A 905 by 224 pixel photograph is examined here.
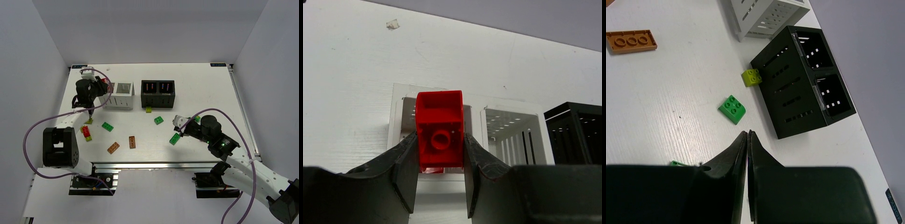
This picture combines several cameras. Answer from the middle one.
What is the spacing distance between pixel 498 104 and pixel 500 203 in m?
0.184

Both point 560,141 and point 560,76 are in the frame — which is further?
point 560,76

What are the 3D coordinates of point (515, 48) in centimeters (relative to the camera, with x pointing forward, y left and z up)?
(47.5, -15.5, 15.6)

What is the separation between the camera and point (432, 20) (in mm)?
424

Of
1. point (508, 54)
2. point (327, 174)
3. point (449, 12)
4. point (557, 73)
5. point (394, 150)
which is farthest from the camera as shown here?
point (557, 73)

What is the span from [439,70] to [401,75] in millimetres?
76

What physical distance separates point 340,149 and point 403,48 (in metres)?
0.215

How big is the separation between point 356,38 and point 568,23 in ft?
1.629

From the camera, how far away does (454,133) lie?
132 mm

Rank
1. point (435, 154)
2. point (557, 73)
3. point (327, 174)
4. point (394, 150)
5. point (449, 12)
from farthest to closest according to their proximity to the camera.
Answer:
point (557, 73) → point (449, 12) → point (435, 154) → point (394, 150) → point (327, 174)

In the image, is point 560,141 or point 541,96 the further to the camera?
point 541,96

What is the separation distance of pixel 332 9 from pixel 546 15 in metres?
0.462

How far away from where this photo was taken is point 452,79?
381 millimetres

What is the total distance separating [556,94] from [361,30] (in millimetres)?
448

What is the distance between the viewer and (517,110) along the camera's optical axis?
9.18 inches

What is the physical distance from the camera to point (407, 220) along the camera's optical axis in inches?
4.29

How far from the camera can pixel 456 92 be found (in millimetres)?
135

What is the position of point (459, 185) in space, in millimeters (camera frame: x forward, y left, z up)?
(177, -6, -69)

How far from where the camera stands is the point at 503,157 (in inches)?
11.82

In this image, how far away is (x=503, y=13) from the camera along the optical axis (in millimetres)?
443

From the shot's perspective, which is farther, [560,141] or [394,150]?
[560,141]

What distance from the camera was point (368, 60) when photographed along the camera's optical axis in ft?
1.110

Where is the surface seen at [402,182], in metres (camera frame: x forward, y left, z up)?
(0.094, 0.025, -0.035)
